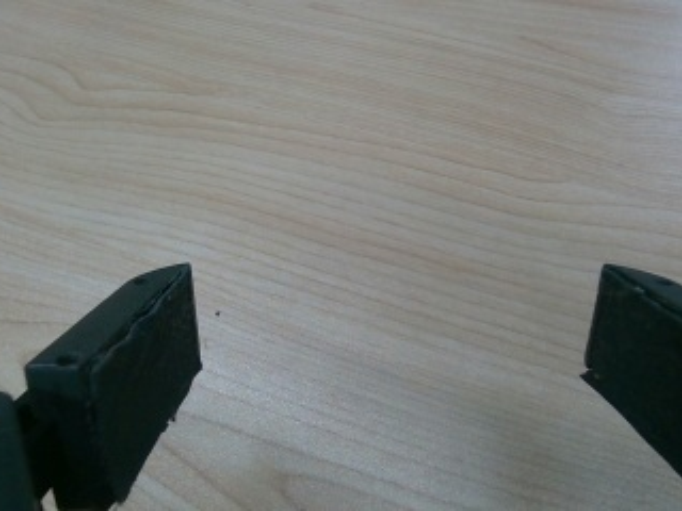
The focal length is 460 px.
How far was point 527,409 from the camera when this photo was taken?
120 mm

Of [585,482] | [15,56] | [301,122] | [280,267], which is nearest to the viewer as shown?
[585,482]

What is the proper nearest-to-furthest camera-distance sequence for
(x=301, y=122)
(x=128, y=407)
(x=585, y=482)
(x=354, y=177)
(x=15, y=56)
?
(x=128, y=407) → (x=585, y=482) → (x=354, y=177) → (x=301, y=122) → (x=15, y=56)

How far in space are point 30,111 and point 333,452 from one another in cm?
20.7

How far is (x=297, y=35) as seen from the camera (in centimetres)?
23.9

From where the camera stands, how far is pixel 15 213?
17.6 cm

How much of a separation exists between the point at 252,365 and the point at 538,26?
21.5 cm

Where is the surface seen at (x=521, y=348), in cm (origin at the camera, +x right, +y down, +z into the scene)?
(5.1, 2.6, 13.1)

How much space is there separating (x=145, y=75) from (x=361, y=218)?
5.55 inches

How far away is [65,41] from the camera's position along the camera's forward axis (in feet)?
0.823

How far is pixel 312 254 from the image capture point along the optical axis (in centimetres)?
15.5

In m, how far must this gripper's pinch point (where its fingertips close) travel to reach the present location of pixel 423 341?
0.031

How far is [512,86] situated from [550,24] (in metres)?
0.059

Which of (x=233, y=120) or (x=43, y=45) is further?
(x=43, y=45)

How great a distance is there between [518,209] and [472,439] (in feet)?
0.268

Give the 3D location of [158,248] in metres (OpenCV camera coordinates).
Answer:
(-0.063, -0.003, 0.162)

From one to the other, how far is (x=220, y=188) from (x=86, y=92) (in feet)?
0.331

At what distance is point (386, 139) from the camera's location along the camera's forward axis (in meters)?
0.187

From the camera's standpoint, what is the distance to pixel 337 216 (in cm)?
16.4

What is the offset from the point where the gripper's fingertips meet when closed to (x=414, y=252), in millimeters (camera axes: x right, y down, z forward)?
(13, -7, 41)

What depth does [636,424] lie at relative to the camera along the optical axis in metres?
0.080

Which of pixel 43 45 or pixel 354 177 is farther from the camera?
pixel 43 45

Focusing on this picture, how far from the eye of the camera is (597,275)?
0.143 m

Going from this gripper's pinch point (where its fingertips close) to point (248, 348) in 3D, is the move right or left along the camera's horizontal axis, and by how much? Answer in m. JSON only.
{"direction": "left", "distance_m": 0.038}

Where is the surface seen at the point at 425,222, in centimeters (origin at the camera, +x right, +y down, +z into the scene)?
(2.9, -1.1, 16.0)

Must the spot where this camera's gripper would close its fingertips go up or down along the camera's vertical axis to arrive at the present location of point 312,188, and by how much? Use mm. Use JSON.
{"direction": "up", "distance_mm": 31}
